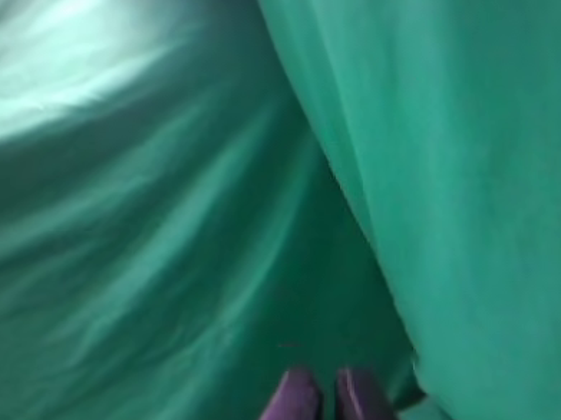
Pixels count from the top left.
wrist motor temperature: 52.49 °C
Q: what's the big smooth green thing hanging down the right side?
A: it looks like a hanging sheet of green fabric, like a curtain.
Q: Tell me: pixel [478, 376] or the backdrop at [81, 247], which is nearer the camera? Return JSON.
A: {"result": "pixel [478, 376]"}
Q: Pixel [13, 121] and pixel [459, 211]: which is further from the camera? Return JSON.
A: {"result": "pixel [13, 121]"}
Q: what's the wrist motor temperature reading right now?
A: 52.49 °c
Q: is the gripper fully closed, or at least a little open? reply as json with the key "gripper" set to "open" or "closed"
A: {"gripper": "open"}
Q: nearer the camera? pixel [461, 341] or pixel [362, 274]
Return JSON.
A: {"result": "pixel [461, 341]"}
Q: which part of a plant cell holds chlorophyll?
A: the chloroplast
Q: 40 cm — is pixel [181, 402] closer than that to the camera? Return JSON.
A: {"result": false}
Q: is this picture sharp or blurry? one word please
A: blurry
